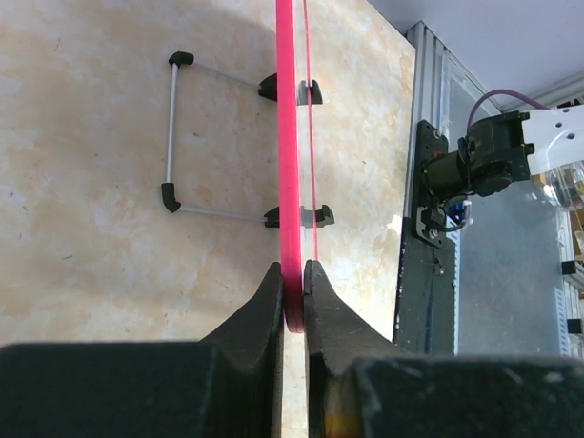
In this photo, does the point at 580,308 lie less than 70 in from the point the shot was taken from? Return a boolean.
True
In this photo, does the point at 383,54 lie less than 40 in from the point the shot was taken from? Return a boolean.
True
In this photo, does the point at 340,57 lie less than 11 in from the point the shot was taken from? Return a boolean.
False
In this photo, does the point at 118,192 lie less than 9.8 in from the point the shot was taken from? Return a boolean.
False
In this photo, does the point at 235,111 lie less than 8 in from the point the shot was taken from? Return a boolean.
False
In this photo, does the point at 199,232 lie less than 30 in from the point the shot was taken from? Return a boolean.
True
